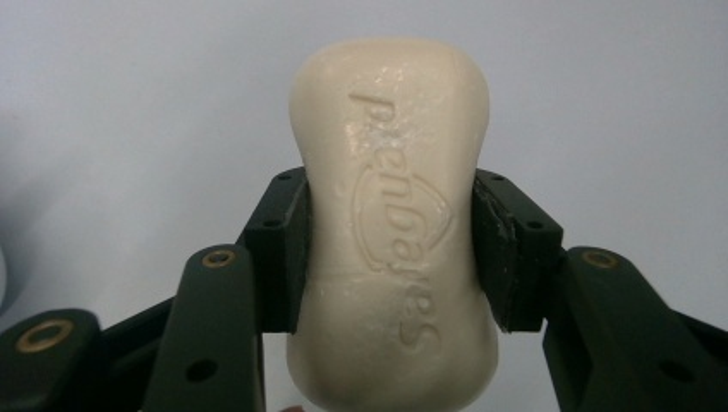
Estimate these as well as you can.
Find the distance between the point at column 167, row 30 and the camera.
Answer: Approximately 203 mm.
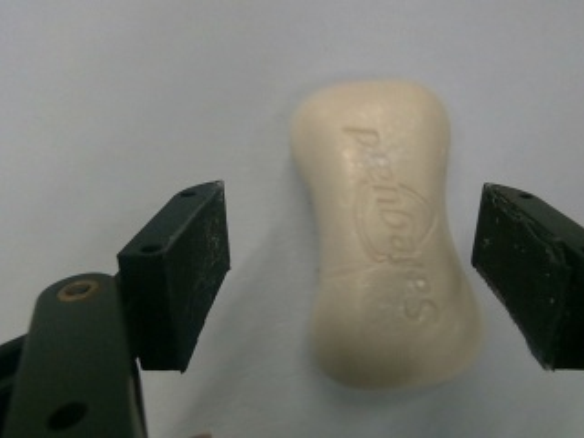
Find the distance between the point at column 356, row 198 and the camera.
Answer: Approximately 110 mm.
